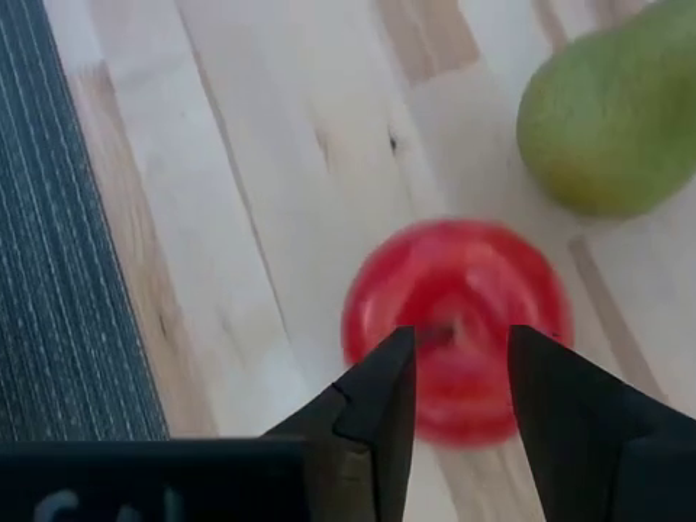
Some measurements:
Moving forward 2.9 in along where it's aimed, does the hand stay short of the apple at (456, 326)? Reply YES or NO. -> NO
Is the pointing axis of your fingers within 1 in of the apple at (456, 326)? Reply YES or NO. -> YES
